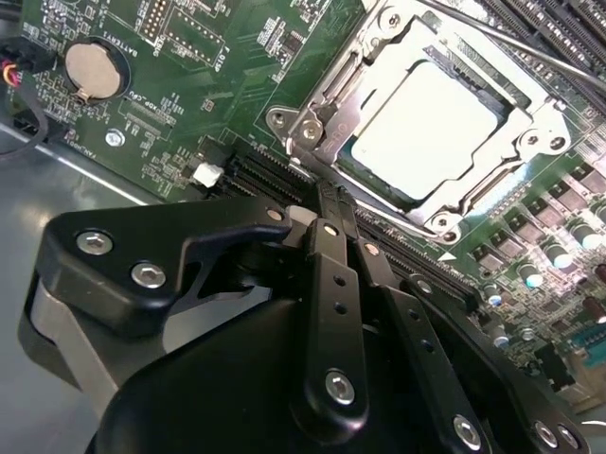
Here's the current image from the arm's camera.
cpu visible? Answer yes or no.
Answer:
yes
